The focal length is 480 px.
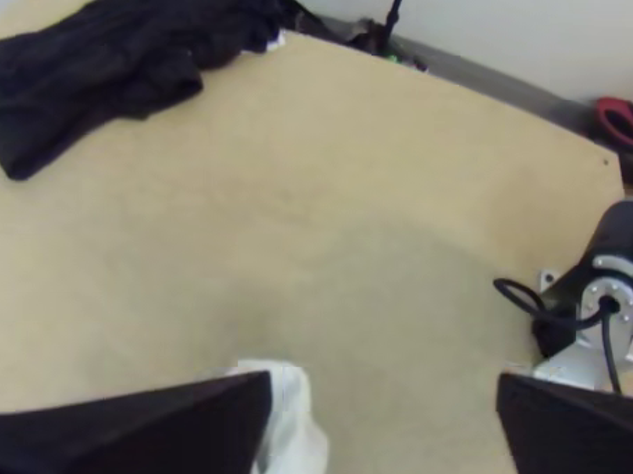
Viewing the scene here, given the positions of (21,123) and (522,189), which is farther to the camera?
(522,189)

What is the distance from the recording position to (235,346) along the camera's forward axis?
29.7 centimetres

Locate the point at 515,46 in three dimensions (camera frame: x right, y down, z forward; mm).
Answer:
(681, -688, 1501)

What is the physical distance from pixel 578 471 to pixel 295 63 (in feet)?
1.463

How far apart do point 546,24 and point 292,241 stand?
149.3 cm

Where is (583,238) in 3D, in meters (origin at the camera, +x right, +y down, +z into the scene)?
(0.239, -0.001, 0.386)

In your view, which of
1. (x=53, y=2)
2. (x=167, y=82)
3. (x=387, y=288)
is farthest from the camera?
(x=53, y=2)

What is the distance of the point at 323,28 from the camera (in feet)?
5.918

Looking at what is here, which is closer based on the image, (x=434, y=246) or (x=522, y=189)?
(x=434, y=246)

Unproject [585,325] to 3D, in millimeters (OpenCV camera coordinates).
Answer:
(157, 52, 248)

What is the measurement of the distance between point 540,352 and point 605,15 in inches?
57.60

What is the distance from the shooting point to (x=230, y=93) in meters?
0.417

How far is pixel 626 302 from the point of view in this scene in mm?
222

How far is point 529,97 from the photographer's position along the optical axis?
5.154 feet

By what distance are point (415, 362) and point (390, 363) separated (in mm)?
18

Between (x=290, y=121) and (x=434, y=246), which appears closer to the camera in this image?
(x=434, y=246)

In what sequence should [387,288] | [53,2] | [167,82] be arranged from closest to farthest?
[387,288] → [167,82] → [53,2]

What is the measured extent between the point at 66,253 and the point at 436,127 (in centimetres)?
33.4

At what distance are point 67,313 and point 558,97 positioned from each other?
1770 mm

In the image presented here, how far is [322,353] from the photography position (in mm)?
302

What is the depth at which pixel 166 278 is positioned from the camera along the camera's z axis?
12.41 inches

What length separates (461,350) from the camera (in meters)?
0.314

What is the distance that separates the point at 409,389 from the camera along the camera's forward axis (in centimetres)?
29.5
